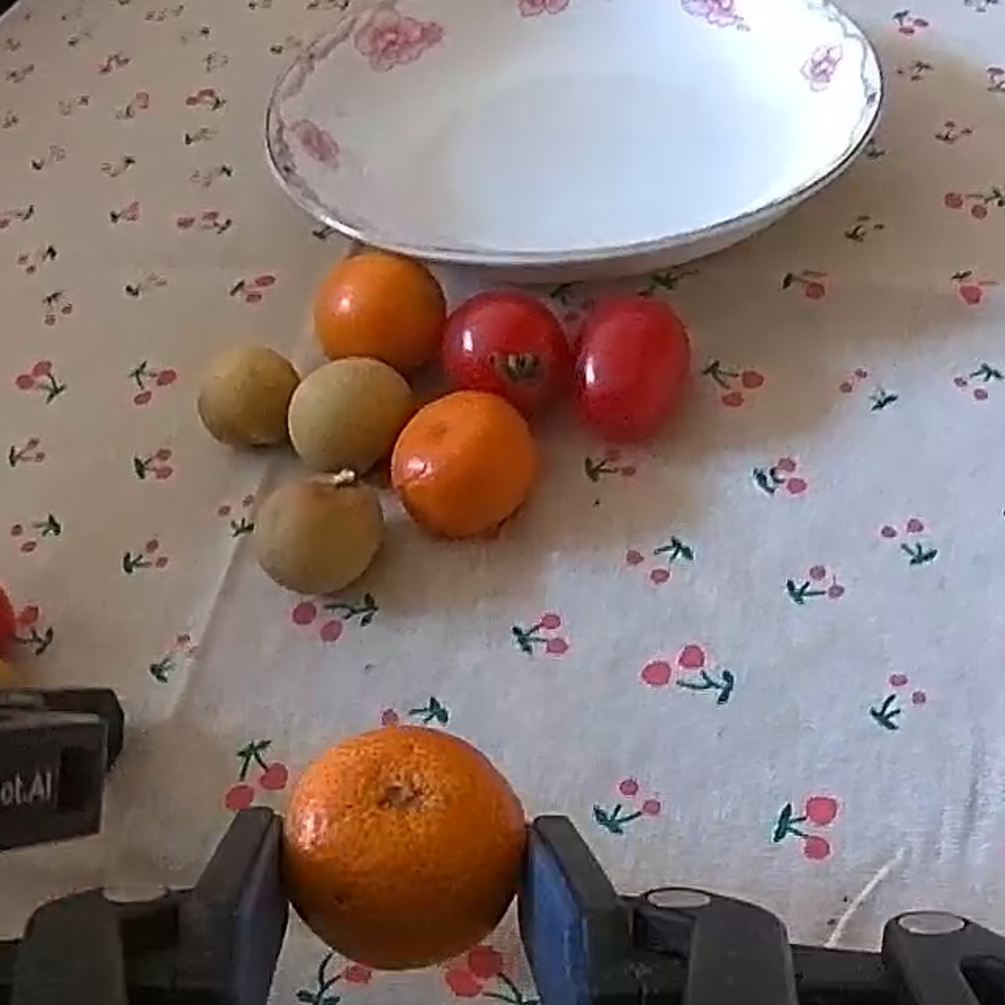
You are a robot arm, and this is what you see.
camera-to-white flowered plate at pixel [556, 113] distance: 353 mm
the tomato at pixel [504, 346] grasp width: 32 mm
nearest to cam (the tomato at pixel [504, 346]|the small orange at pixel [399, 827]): The small orange
